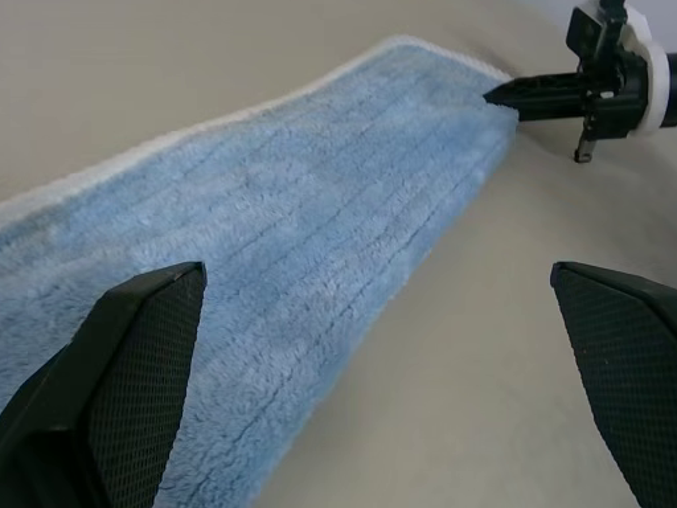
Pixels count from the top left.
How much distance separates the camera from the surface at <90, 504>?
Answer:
2.4 in.
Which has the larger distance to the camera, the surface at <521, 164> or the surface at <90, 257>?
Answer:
The surface at <521, 164>.
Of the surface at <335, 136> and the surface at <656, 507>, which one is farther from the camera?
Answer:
The surface at <335, 136>.
